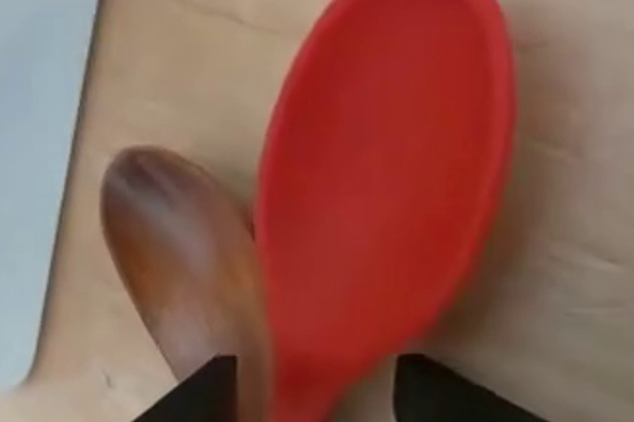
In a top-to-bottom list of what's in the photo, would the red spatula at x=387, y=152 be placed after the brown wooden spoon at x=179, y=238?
no

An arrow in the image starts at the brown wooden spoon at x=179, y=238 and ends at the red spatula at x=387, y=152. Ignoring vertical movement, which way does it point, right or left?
right

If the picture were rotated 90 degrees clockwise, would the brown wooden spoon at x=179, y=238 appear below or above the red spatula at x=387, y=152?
above

